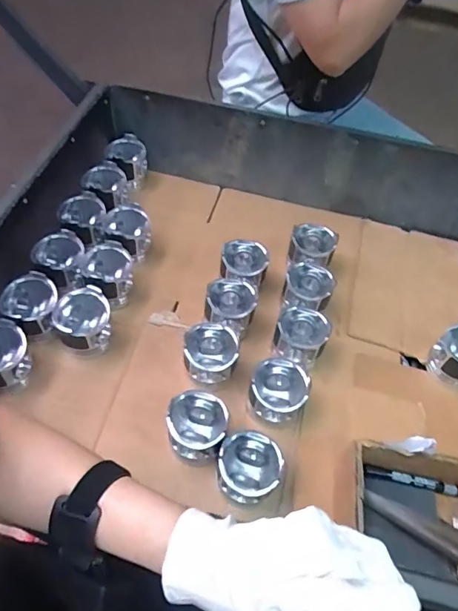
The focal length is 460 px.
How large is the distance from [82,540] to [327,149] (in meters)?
0.793

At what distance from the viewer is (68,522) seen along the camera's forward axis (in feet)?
1.022

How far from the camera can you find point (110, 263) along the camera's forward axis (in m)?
0.800

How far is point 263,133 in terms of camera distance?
898 millimetres

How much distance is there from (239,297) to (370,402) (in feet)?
0.885

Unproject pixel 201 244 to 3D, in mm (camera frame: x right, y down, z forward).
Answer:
(-54, -120, 901)

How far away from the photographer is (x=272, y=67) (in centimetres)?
87.1

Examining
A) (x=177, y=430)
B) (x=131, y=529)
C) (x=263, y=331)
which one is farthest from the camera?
(x=263, y=331)

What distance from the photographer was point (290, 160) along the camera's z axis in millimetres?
930

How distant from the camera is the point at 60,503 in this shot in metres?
0.317

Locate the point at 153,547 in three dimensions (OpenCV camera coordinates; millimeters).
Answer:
(-51, 163, 309)

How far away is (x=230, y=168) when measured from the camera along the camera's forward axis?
98.1 cm

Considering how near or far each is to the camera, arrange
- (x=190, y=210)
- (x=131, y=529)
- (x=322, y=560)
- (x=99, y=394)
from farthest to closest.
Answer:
(x=190, y=210), (x=99, y=394), (x=131, y=529), (x=322, y=560)

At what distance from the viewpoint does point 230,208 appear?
97.4cm

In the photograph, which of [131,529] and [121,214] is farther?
[121,214]

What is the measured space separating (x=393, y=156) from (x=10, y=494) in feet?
2.748

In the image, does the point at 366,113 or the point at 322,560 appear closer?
the point at 322,560

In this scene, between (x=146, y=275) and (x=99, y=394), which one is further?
(x=146, y=275)

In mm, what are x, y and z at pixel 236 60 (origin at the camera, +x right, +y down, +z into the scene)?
(14, -480, 900)

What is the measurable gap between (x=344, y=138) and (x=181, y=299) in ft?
1.417

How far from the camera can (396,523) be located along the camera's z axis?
587 millimetres

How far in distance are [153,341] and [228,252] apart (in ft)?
0.690

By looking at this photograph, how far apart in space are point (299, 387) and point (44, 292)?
424 millimetres
